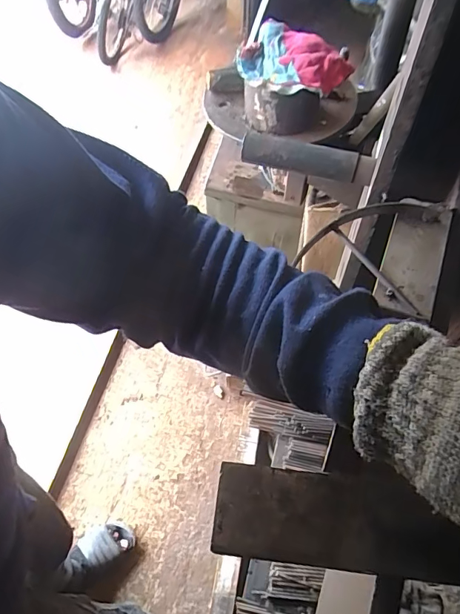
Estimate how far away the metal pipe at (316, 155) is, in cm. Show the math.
Endpoints: (241, 146), (372, 173)
True size: about 15.7 cm
Apparent size = sqrt((372 - 241)^2 + (173 - 146)^2) = 134 px
Focal length: about 430 px
Depth = focal length * true size / apparent size = 430 * 15.7 / 134 = 50.4 cm
